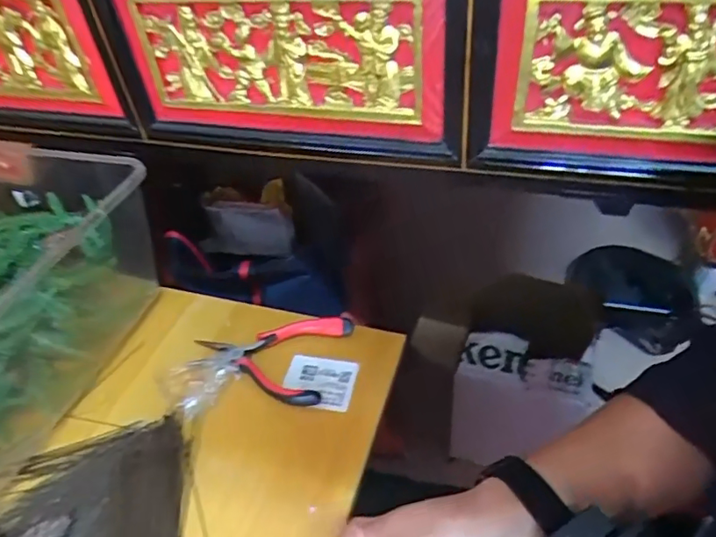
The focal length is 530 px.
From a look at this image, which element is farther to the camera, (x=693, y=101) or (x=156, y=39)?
(x=156, y=39)

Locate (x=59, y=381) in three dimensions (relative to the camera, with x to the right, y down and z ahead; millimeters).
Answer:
(-254, 96, 452)

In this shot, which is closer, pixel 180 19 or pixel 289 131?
pixel 180 19

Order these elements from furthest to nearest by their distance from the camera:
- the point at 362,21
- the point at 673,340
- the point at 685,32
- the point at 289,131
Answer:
the point at 673,340 → the point at 289,131 → the point at 362,21 → the point at 685,32

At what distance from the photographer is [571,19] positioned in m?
0.317

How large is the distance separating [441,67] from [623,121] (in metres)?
0.125

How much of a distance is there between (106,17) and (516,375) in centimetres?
62.7

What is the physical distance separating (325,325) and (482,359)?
343mm

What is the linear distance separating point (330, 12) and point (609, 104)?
193 millimetres

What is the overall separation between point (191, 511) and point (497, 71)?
14.48 inches

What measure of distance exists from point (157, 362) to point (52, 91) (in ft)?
0.850

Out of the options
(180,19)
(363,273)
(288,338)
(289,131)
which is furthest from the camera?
(363,273)

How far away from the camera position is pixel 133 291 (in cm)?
52.4

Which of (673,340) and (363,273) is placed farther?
(673,340)

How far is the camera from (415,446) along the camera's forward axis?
90.7cm

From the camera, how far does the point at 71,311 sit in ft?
1.436

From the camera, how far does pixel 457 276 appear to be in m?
1.006

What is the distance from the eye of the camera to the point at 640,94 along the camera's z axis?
34.0cm

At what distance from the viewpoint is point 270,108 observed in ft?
1.395

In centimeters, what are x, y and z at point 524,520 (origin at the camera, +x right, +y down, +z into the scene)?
(8.7, 13.2, 27.8)

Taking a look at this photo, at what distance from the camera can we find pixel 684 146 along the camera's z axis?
0.357 metres

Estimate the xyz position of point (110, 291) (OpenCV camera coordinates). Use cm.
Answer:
(-23.9, 2.2, 51.4)

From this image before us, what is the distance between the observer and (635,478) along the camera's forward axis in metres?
0.305
